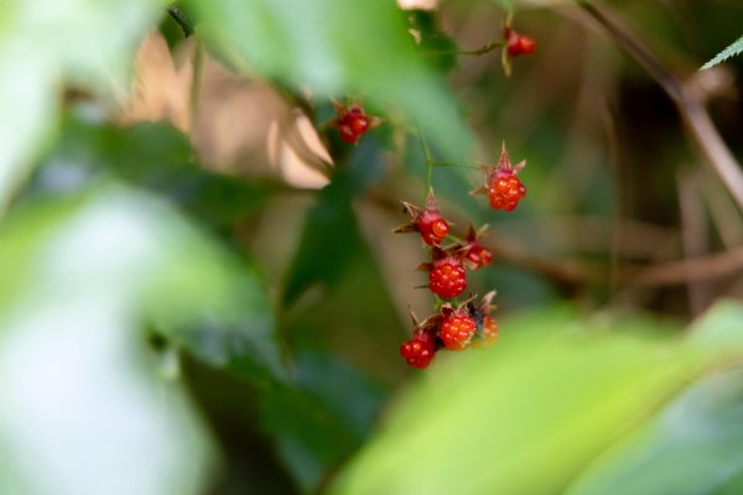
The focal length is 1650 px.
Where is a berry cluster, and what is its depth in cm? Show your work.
Position in the image: (447, 288)
Edges: (432, 191), (451, 349)
Apparent size = √((451 − 432)² + (349 − 191)²) = 159 px
Physical size ≈ 4.0 cm
Depth = focal length × physical size / apparent size = 1650 × 4.0 / 159 = 41.5 cm
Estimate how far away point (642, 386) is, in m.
0.278
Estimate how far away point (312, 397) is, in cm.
51.5
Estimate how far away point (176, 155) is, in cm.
47.1
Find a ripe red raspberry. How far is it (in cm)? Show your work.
Position in the image: (503, 183)
Edges: (502, 208), (504, 144)
Apparent size = √((504 − 502)² + (208 − 144)²) = 64 px
Physical size ≈ 1.7 cm
Depth = focal length × physical size / apparent size = 1650 × 1.7 / 64 = 43.8 cm
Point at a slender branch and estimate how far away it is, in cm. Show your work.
Position in the image: (471, 52)
Edges: (426, 53), (502, 45)
Apparent size = √((502 − 426)² + (53 − 45)²) = 76 px
Physical size ≈ 2.0 cm
Depth = focal length × physical size / apparent size = 1650 × 2.0 / 76 = 43.4 cm
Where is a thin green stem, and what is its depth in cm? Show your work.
Position in the image: (427, 160)
Edges: (419, 123), (427, 194)
Apparent size = √((427 − 419)² + (194 − 123)²) = 71 px
Physical size ≈ 1.8 cm
Depth = focal length × physical size / apparent size = 1650 × 1.8 / 71 = 41.8 cm
